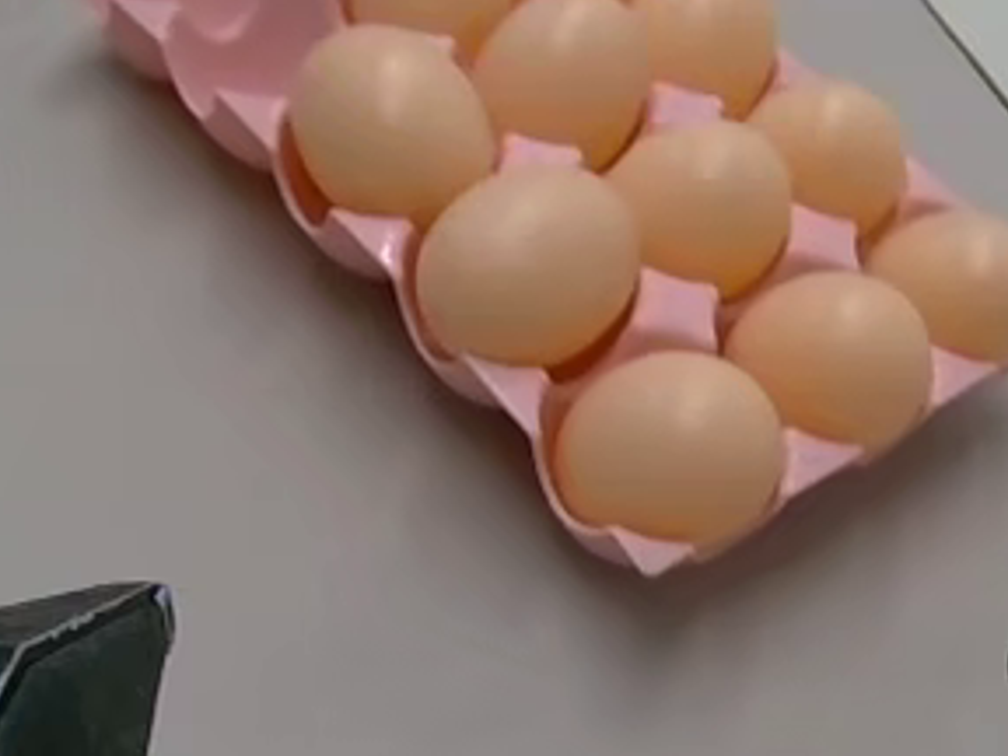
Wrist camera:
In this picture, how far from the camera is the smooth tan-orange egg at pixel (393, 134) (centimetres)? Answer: Approx. 28.7 centimetres.
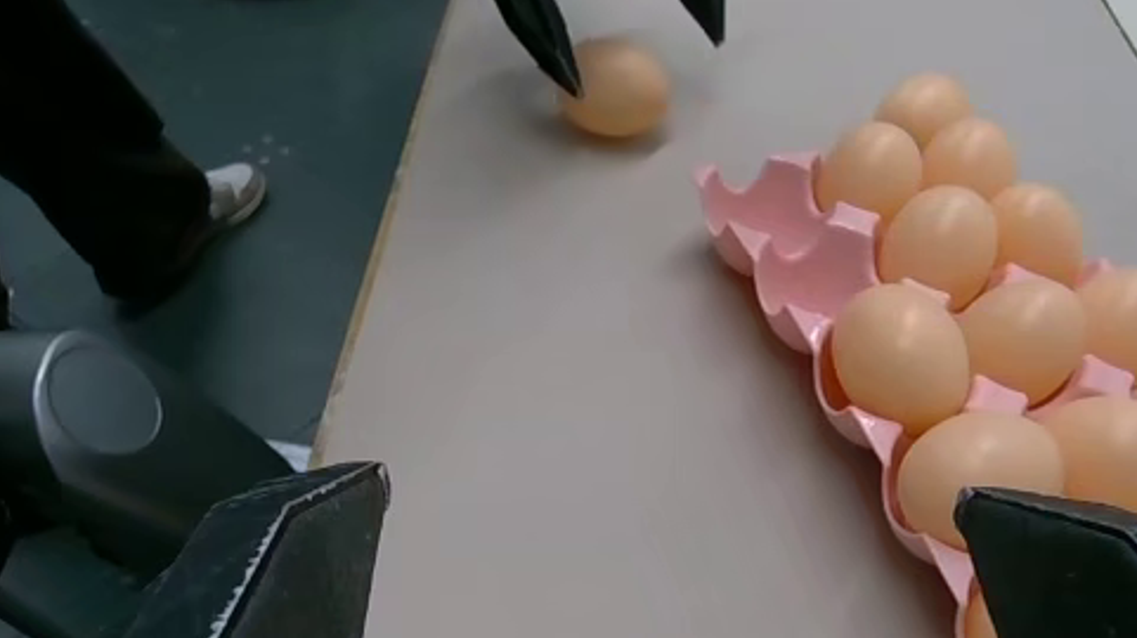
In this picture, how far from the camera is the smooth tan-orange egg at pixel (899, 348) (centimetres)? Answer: Approx. 28.3 centimetres.
